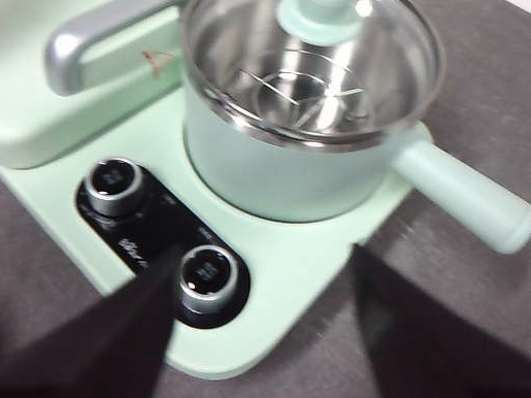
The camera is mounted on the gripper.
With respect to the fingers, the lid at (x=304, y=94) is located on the right.
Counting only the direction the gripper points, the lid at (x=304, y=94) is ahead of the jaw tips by 22.6 centimetres.
